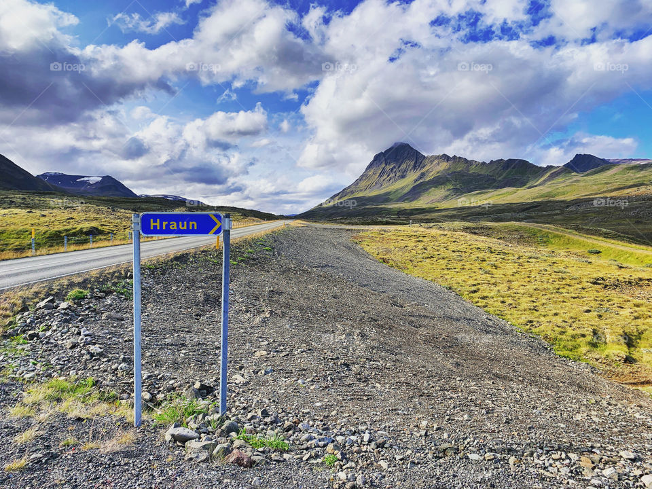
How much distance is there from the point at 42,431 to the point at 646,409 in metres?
16.1

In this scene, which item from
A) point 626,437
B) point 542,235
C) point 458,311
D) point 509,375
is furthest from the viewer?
point 542,235

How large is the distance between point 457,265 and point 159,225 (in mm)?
35587

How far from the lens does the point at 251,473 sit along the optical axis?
484cm

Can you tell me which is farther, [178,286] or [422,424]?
[178,286]

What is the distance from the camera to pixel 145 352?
345 inches

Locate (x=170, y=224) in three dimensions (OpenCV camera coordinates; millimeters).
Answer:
(-2713, -350, 5523)

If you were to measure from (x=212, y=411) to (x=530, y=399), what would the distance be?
9.31 m

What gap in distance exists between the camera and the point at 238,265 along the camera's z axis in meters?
20.6

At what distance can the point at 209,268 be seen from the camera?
59.9 ft

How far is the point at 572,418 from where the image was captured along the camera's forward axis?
8.85 meters

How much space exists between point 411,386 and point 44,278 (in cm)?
1517

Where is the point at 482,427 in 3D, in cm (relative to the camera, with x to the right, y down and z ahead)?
(376, 439, 758)

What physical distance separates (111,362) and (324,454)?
5713mm

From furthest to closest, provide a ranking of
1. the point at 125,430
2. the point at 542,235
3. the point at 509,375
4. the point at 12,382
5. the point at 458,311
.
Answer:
the point at 542,235
the point at 458,311
the point at 509,375
the point at 12,382
the point at 125,430

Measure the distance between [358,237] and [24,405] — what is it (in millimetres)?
50652

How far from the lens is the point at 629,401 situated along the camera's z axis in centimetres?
1100

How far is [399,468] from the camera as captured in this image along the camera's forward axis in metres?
5.68

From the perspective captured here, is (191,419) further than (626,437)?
No

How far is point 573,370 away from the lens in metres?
13.9

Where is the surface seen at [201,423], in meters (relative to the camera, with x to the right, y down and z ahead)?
(-2.34, 3.37, 5.94)

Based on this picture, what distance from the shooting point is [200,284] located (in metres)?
15.5

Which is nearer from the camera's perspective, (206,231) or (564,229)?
(206,231)
